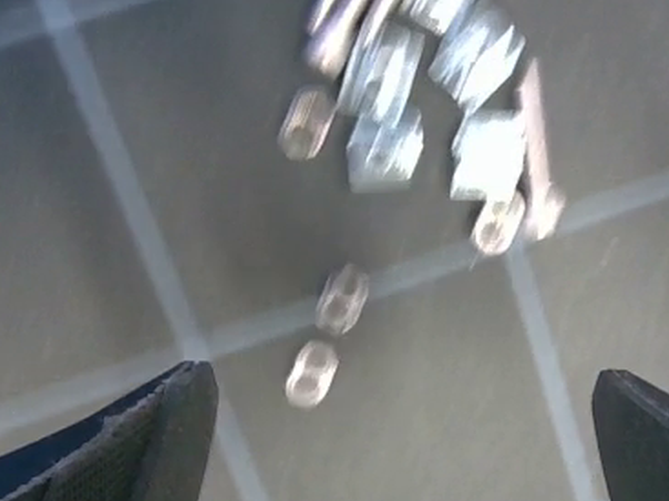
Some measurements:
1. distance from the spot at (225, 241) to the spot at (135, 4)? Use centimetres. Roughly is fine.
7 cm
2. From this vantage point, how far off is the spot at (345, 398)? Use centimetres. Roughly is fine.
24 cm
3. Give the depth of the spot at (225, 241) relative to the camera. Use centimetres. Roughly is fine.
23 cm
4. From this vantage point, how far off is the spot at (135, 4)? Use centimetres. Roughly is fine.
22 cm
5. From the camera, how far is the spot at (121, 143)? Use centimetres. Roughly is fine.
23 cm
